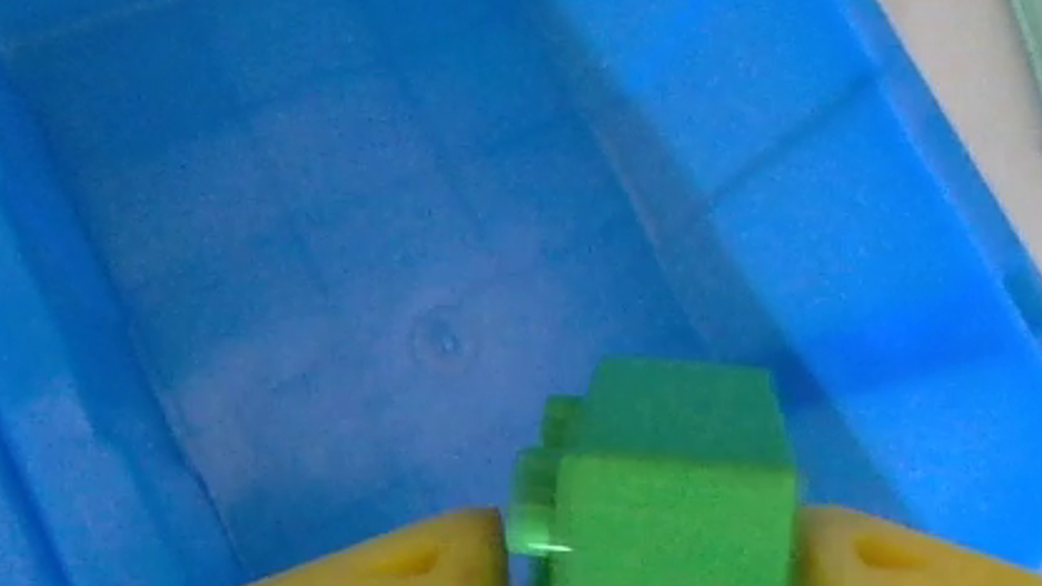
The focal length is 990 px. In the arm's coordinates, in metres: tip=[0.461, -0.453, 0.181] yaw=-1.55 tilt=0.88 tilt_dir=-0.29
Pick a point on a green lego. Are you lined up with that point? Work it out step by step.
Green lego: at (655, 507)
Going straight down, the gripper lands at: (646, 557)
Error right in the image: about -0.006 m
Error up in the image: about 0.003 m
Image right, in the arm's axes = (cos(yaw), sin(yaw)) = (cos(-1.55), sin(-1.55)) = (0.021, -1.000)
Image up, in the arm's axes = (-sin(yaw), cos(yaw)) = (1.000, 0.021)
Move = error right * image right + error up * image up = -0.006 * (0.021, -1.000) + 0.003 * (1.000, 0.021) = (0.003, 0.006) m
New position = tip + move = (0.461, -0.453) + (0.003, 0.006) = (0.464, -0.447) m
Length of the move = sqrt(0.003^2 + 0.006^2) = 0.007 m
Lined up (within 0.02 m)? 0.007 < 0.02, so yes
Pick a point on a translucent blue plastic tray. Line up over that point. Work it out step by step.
Translucent blue plastic tray: at (359, 36)
Going straight down, the gripper lands at: (646, 557)
Error right in the image: about -0.026 m
Error up in the image: about 0.133 m
Image right, in the arm's axes = (cos(yaw), sin(yaw)) = (cos(-1.55), sin(-1.55)) = (0.021, -1.000)
Image up, in the arm's axes = (-sin(yaw), cos(yaw)) = (1.000, 0.021)
Move = error right * image right + error up * image up = -0.026 * (0.021, -1.000) + 0.133 * (1.000, 0.021) = (0.132, 0.029) m
New position = tip + move = (0.461, -0.453) + (0.132, 0.029) = (0.593, -0.424) m
Length of the move = sqrt(0.132^2 + 0.029^2) = 0.135 m
Lined up before the move (within 0.02 m)? 0.135 >= 0.02, so no
